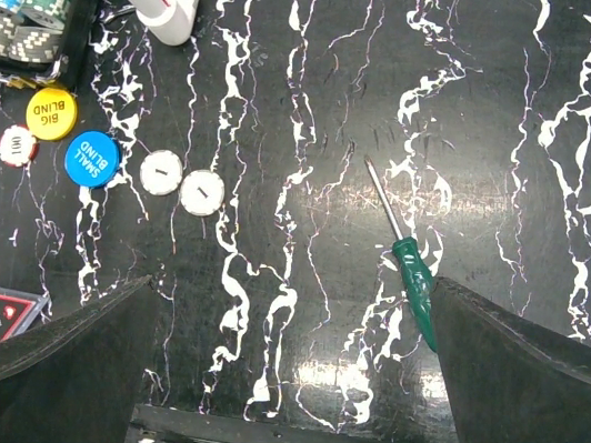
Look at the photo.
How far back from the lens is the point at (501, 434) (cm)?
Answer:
9.6 cm.
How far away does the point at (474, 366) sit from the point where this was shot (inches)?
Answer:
4.3 in.
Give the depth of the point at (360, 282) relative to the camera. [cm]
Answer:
38.0 cm.
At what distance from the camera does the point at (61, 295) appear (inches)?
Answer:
16.9 in.
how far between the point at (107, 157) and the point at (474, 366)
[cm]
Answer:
38.7 cm.
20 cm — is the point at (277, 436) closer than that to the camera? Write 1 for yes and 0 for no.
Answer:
0
